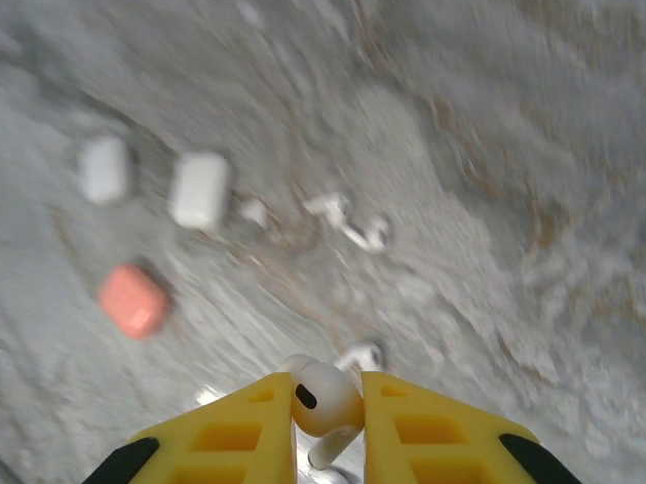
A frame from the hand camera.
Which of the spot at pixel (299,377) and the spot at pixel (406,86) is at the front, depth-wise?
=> The spot at pixel (299,377).
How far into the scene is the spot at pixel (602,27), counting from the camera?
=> 245 mm.
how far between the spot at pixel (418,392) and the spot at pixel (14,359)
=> 427 mm.
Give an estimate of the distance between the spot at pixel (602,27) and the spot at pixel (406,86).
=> 122 mm.
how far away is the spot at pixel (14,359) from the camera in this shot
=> 369 mm.
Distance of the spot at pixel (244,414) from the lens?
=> 72 mm.
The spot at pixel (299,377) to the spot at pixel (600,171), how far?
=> 232 mm.
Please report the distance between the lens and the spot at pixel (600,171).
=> 232 mm.
